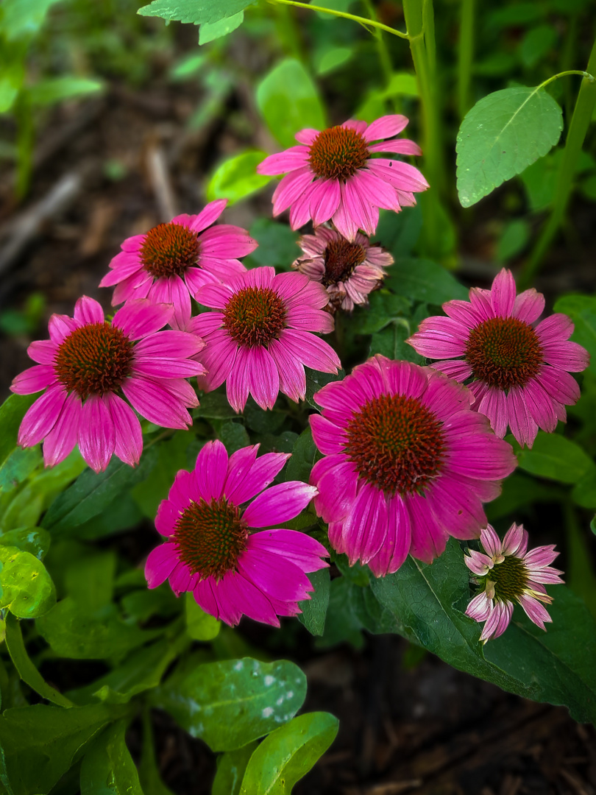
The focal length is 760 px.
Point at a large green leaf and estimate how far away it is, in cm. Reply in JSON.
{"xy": [234, 701], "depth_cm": 42.2}
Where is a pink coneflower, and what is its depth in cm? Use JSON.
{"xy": [402, 463], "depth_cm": 33.2}
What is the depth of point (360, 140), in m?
0.41
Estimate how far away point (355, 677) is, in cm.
55.0
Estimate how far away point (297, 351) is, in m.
0.38
